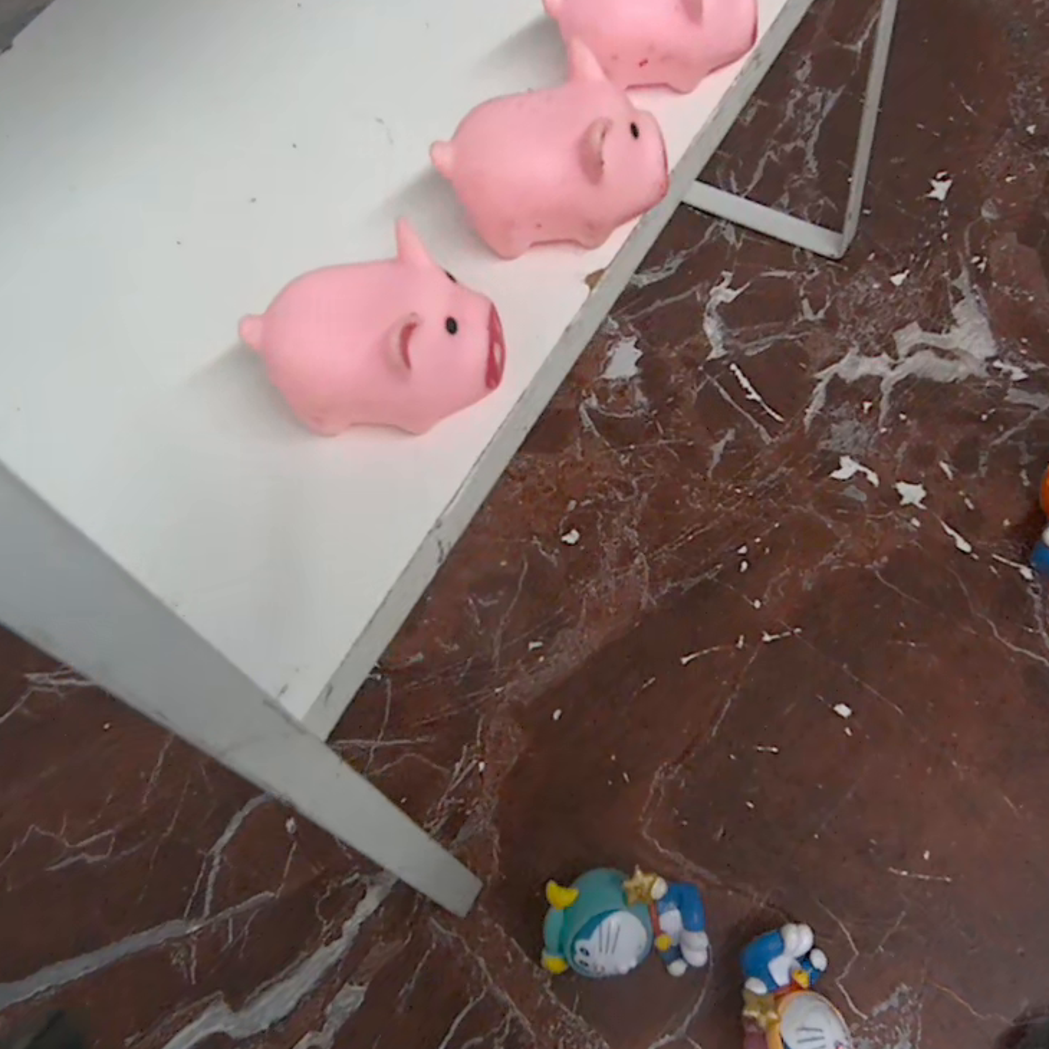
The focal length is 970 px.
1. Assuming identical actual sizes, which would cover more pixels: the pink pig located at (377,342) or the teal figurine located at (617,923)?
the pink pig
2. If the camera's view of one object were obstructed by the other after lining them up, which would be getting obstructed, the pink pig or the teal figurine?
the teal figurine
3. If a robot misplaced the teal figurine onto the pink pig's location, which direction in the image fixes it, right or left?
right
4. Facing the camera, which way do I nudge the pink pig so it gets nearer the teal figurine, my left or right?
left
